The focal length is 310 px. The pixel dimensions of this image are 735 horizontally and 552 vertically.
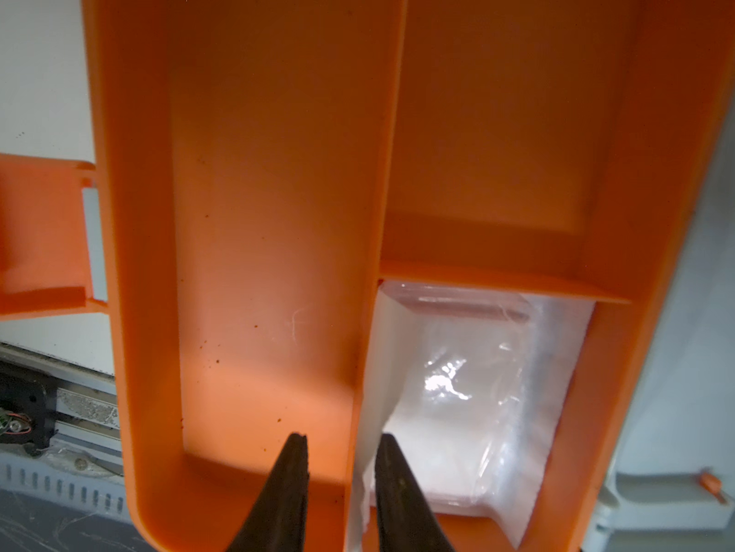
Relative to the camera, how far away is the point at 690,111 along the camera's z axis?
3.12 inches

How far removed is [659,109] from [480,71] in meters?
0.045

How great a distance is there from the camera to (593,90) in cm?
9.0

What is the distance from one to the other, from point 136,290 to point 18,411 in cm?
27.4

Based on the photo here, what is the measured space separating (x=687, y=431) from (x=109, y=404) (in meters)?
0.348

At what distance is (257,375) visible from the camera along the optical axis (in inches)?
5.06

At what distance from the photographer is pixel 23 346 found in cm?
22.2

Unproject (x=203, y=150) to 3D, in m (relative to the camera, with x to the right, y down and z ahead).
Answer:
(-0.052, -0.037, 0.093)

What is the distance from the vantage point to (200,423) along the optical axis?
0.433 ft

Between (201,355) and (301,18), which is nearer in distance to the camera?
(301,18)

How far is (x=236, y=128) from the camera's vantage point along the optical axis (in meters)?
0.091

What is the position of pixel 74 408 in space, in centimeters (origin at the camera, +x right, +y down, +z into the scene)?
(-24.5, 10.4, 23.6)

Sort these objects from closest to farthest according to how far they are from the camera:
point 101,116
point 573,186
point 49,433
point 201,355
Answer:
1. point 101,116
2. point 573,186
3. point 201,355
4. point 49,433

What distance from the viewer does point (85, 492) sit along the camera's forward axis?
0.254 meters

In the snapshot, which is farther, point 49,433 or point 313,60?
point 49,433

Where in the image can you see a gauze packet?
(466, 382)

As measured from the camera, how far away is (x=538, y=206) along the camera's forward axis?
97 mm

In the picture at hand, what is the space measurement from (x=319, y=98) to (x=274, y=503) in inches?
3.81
